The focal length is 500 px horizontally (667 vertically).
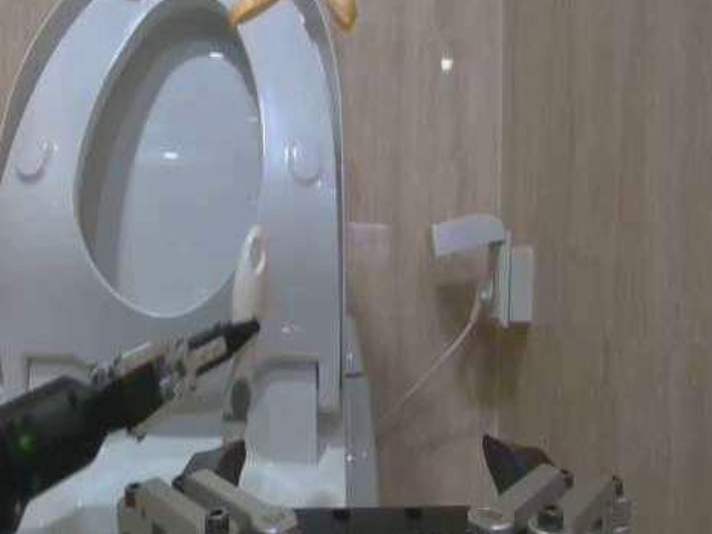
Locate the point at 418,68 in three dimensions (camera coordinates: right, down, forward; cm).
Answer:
(10.5, -25.5, 86.4)

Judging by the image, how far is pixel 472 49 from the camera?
864 millimetres

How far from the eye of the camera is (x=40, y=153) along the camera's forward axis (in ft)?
1.710

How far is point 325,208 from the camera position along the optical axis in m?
0.515

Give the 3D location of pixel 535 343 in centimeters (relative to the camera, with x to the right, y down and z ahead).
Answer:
(26.2, 8.5, 72.6)

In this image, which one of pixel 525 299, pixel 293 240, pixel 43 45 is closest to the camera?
pixel 293 240

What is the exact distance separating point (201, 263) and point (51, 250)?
15.3 cm

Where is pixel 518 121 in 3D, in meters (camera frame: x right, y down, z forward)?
(0.260, -0.175, 0.809)

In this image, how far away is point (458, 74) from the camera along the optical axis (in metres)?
0.859

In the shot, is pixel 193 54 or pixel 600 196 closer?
pixel 600 196

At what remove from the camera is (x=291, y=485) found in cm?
47.0

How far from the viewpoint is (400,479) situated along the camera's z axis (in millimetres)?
783

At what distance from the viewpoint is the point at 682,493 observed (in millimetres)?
404

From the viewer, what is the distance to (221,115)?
61.8 centimetres

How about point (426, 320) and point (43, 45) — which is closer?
point (43, 45)

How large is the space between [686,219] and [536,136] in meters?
0.348

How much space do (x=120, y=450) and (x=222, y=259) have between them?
0.193 metres

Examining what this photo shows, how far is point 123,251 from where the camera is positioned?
0.564 metres

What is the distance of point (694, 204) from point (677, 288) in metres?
0.055

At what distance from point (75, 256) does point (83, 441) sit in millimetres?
263

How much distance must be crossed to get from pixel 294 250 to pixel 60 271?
0.790ft

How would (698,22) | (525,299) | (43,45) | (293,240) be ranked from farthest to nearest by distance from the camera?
(525,299) → (43,45) → (293,240) → (698,22)

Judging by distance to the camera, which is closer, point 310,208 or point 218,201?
point 310,208
